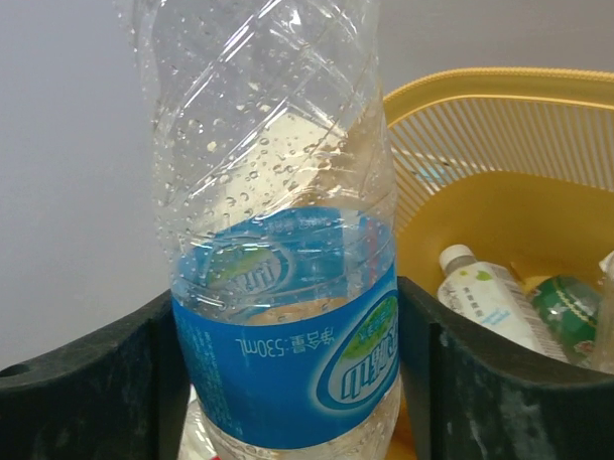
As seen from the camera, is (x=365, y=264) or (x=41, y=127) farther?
(x=41, y=127)

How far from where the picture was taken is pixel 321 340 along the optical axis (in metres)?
0.10

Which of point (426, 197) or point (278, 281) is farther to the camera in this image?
point (426, 197)

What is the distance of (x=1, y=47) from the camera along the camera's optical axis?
0.57 meters

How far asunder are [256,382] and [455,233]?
12.27 inches

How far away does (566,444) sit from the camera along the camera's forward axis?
53 mm

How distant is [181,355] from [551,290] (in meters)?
0.32

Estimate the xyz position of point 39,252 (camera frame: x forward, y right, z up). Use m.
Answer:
(0.664, -0.404, -0.034)

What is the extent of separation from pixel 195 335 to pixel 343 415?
0.04 m

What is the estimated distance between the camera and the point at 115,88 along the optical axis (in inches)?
26.29

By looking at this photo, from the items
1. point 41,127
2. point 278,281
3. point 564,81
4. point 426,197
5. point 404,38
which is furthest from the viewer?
point 41,127

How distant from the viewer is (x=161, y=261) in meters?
0.79

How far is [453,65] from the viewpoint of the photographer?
1.289 feet

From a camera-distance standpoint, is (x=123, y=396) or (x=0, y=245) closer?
(x=123, y=396)

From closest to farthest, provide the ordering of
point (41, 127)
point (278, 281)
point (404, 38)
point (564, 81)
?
point (278, 281)
point (564, 81)
point (404, 38)
point (41, 127)

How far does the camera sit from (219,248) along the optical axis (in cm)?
10.4

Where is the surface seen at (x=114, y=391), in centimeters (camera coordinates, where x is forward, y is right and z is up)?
(8.0, -3.5, -3.0)

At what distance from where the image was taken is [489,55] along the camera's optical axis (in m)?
0.36

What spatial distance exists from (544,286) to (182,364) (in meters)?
0.32

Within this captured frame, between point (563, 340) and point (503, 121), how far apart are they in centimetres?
16.9

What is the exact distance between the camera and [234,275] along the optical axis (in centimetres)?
10.0

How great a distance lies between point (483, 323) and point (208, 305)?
0.848 feet

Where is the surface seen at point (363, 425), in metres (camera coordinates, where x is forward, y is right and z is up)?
(0.115, 0.015, -0.052)
